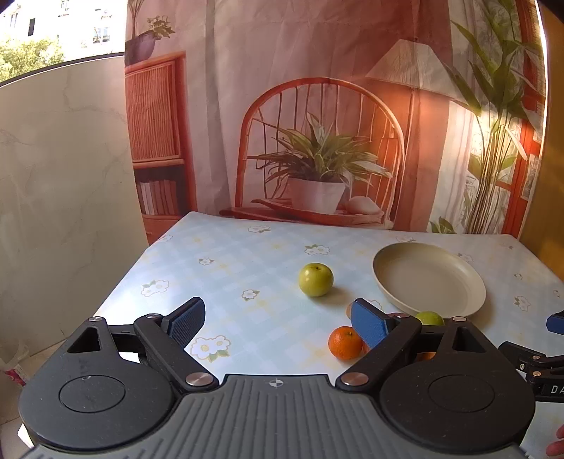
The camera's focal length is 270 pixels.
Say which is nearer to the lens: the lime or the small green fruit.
The lime is nearer.
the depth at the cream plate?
I'd estimate 373 millimeters.
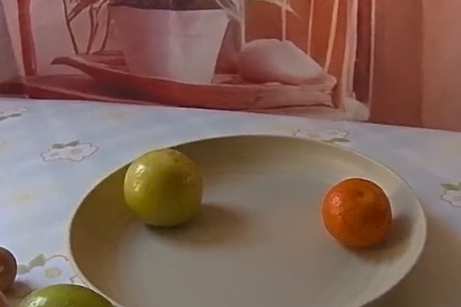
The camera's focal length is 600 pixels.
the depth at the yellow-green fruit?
I'd estimate 341 millimeters.
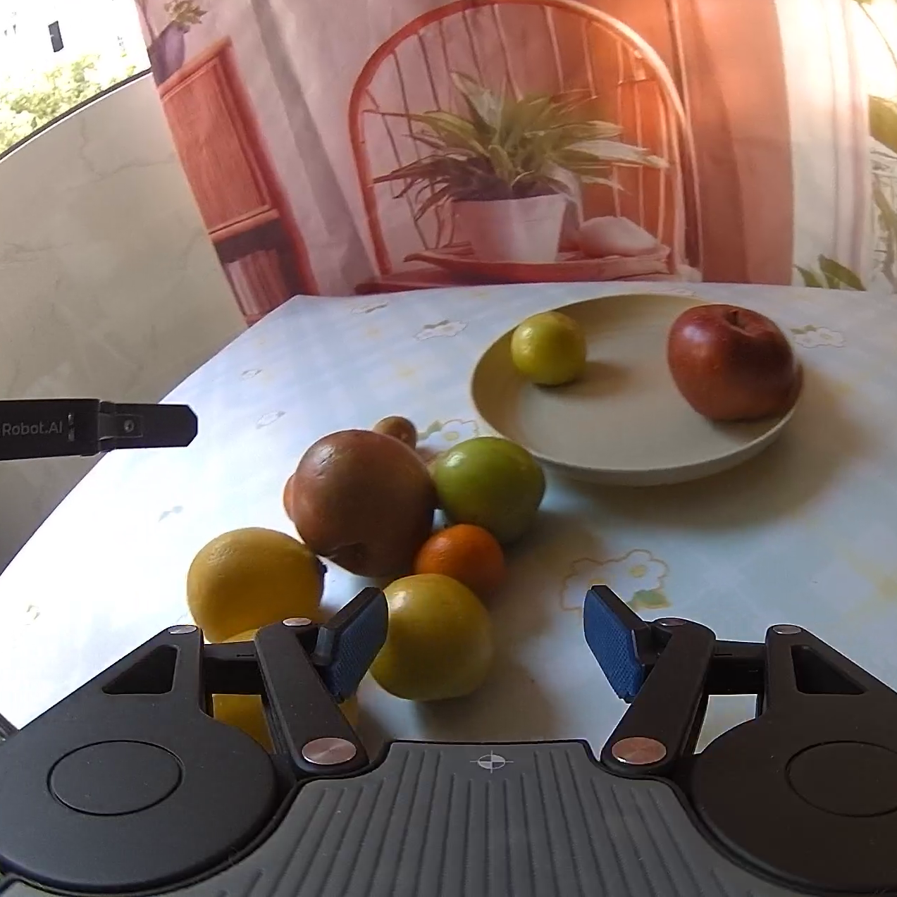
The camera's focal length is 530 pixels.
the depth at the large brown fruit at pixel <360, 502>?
I'd estimate 207 millimeters.
